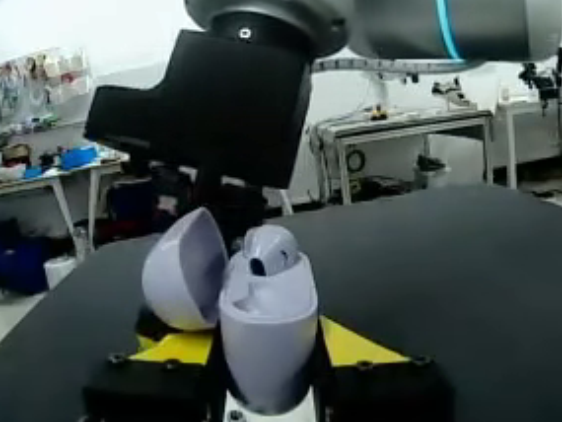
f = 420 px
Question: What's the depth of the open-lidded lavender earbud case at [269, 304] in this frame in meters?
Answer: Maybe 0.10 m.

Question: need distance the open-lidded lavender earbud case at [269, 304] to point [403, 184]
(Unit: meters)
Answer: Approximately 2.97 m.

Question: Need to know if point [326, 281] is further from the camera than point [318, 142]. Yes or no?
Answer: no

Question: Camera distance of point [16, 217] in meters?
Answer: Maybe 2.88 m.

